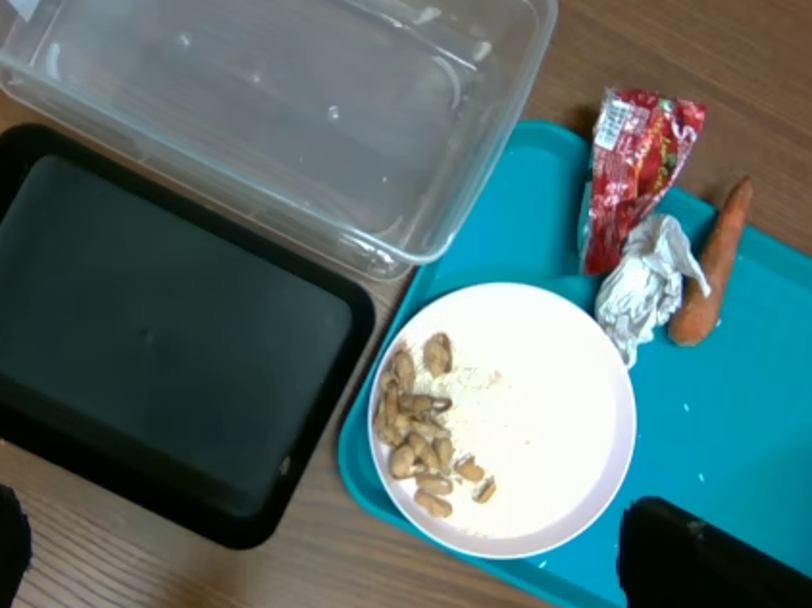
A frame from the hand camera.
Prompt: How much do the fingers need to go left or right to get in line with the black tray at [133, 337] (inches)? Write numbers in words.
Response: left: five inches

Prompt: How deep is the red wrapper at [637, 164] relative to the fingertips, in the gripper's pointing direction (inches)? Write numbers in words.
Response: fourteen inches

Prompt: left or right to line up w/ the red wrapper at [637, 164]?
Response: right

Prompt: From the jaws, how far left or right is the white plate at [535, 368] (inches)? Write numbers in words.
Response: right: six inches

Prompt: How far does the carrot at [710, 258] sit to either side of the jaws (inches)? Write numbers in words.
Response: right: eleven inches

Prompt: Relative to the gripper, is the silver wrapper at [647, 283] on the left? Write 1 for yes and 0 for no.
Response: 0

